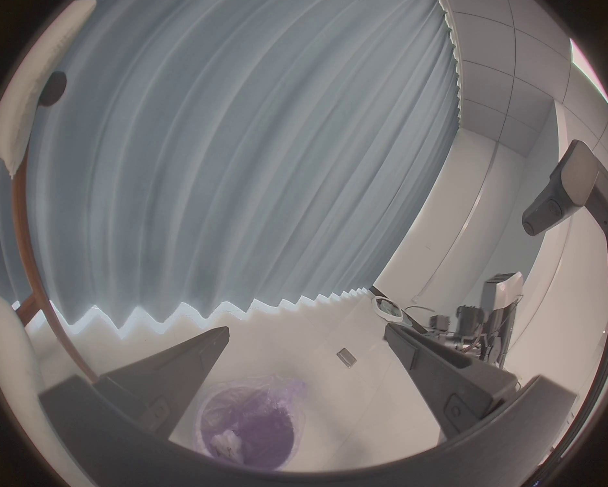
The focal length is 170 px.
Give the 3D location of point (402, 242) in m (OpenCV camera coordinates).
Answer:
(1.302, -0.013, 2.042)

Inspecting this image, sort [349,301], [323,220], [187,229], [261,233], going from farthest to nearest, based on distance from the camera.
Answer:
[349,301]
[323,220]
[261,233]
[187,229]

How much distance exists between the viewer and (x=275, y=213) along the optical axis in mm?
687

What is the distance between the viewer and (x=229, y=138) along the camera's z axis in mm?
426

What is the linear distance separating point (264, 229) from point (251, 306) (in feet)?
1.653

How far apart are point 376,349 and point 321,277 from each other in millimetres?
714

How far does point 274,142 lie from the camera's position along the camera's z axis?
476 mm

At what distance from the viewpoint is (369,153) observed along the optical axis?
0.773m

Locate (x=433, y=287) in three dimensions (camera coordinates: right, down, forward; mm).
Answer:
(1601, 533, 1718)

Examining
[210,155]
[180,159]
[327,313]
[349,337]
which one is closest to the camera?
[180,159]

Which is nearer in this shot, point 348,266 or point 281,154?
point 281,154

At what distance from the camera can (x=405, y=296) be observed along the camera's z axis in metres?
1.912

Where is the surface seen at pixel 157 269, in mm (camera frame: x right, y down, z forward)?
(-466, 82, 428)

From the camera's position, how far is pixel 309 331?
38.70 inches

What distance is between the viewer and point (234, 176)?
0.503m

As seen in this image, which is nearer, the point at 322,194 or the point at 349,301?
the point at 322,194

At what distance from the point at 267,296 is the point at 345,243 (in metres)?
0.609

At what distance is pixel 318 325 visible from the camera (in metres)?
1.076

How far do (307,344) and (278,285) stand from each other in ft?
1.245

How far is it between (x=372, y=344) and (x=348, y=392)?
57.4 cm

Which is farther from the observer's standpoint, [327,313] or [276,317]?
[327,313]

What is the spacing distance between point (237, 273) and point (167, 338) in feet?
1.349

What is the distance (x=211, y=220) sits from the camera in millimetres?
534
